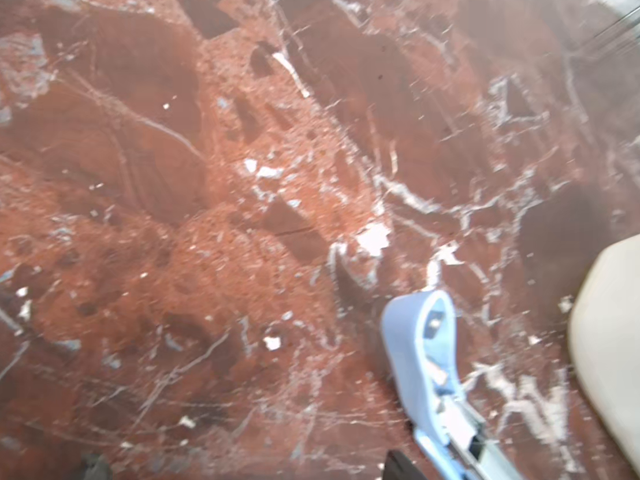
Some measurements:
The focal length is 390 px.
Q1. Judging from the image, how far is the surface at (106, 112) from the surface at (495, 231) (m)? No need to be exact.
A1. 0.23 meters

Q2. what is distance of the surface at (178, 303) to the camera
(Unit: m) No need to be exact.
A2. 0.13 meters

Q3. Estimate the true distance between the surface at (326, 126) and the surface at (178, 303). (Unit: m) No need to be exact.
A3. 0.12 meters

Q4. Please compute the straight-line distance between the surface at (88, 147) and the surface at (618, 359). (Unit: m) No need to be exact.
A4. 0.28 meters

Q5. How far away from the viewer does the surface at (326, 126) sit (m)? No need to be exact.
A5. 0.21 meters

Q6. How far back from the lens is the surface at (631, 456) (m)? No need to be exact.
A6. 0.25 meters

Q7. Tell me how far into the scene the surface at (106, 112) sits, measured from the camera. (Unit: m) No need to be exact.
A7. 0.14 meters

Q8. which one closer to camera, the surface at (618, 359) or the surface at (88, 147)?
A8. The surface at (88, 147)

